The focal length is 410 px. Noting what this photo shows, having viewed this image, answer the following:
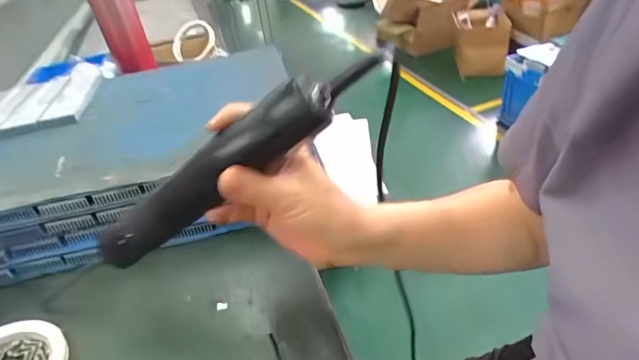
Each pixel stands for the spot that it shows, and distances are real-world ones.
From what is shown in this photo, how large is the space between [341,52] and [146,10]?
5.902 feet

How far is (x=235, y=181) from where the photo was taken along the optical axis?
24.0 cm

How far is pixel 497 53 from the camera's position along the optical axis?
7.663 feet

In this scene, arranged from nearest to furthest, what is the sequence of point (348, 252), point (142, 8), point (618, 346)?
point (618, 346)
point (348, 252)
point (142, 8)

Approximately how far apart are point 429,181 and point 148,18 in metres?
1.485

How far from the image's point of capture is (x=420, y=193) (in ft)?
6.953

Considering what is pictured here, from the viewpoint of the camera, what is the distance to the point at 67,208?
1.186 ft

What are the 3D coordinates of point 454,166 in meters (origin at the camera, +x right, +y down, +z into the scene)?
(0.702, -0.068, 2.123)

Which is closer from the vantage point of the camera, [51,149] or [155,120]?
[51,149]

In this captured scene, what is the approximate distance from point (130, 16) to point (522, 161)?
596 millimetres

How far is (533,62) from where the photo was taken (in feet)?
5.698

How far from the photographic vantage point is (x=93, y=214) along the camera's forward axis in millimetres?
370

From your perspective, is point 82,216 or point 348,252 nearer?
point 348,252

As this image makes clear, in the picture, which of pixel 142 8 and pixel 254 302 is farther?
pixel 142 8

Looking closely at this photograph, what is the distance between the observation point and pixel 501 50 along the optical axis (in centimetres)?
234.1

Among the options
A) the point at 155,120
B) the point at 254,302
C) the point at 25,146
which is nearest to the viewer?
the point at 254,302

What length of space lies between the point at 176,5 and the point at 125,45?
2.226 feet

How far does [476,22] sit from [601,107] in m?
2.590

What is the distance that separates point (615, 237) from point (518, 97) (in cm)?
176.1

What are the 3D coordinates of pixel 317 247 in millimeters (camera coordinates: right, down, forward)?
(-1, 47, 282)

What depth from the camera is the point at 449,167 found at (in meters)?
2.111

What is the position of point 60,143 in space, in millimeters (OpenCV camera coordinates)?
(-300, -42, 474)

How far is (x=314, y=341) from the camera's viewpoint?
0.297m
